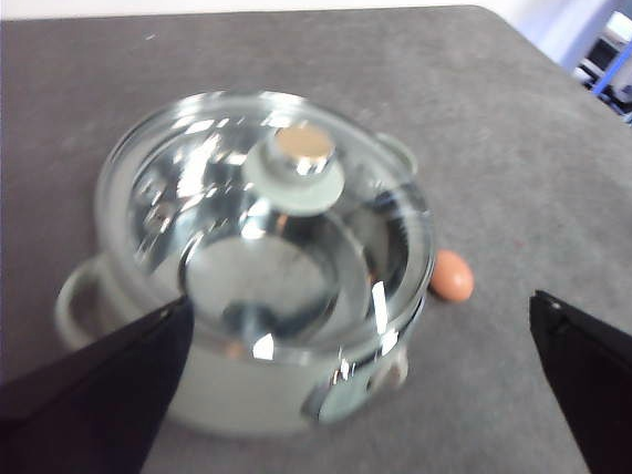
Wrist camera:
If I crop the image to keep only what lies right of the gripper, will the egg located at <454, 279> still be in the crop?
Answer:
Yes.
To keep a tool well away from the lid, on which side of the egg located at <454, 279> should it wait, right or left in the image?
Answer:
Right.
